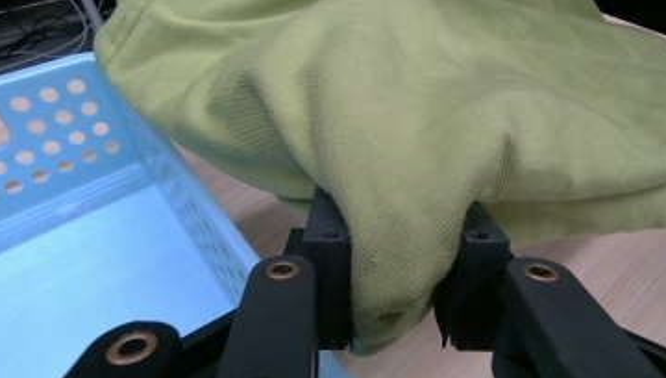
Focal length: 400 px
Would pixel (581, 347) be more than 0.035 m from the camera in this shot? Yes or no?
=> Yes
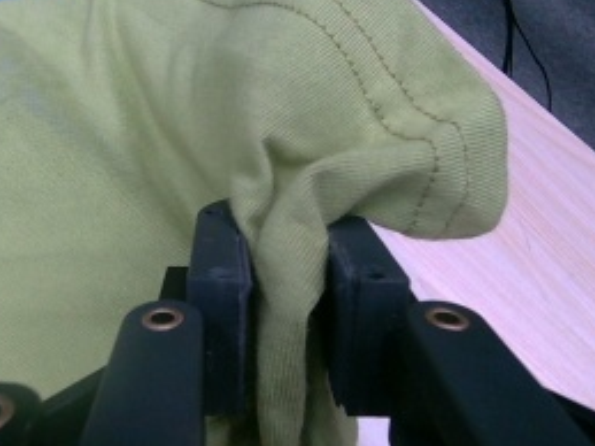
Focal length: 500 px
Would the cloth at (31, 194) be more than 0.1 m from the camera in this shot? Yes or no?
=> Yes
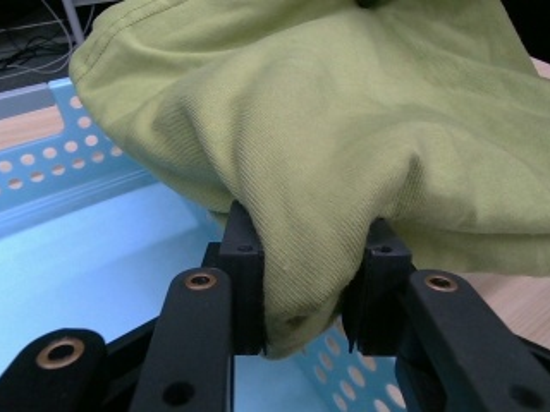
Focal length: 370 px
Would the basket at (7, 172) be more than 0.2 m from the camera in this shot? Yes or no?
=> Yes
